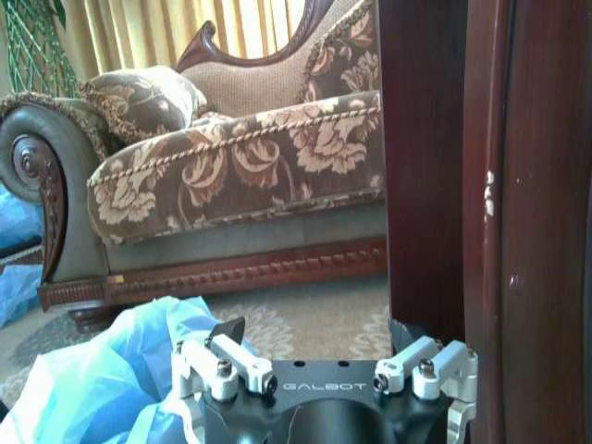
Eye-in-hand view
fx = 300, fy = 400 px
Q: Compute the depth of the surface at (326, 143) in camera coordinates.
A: Roughly 802 millimeters.
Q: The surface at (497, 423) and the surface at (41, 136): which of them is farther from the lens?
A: The surface at (41, 136).
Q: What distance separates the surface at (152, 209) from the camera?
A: Roughly 867 millimeters.
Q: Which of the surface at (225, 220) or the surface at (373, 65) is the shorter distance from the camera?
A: The surface at (225, 220).
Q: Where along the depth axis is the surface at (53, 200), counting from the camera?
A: Roughly 959 millimeters.
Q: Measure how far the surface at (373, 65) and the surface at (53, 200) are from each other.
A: Roughly 1267 millimeters.
